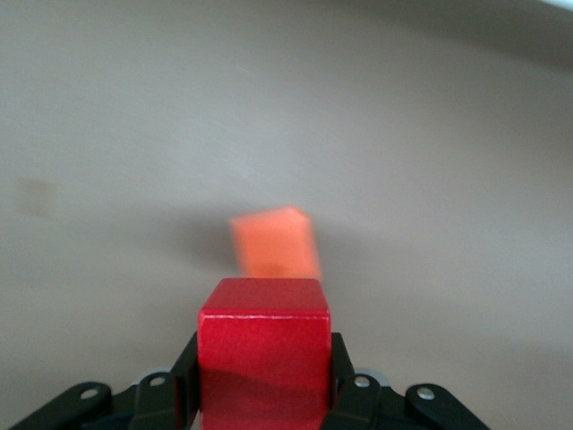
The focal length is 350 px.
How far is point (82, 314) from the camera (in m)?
0.284
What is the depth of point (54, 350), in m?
0.284
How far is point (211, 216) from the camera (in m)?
0.289
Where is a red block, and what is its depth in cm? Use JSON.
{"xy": [263, 333], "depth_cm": 12.8}
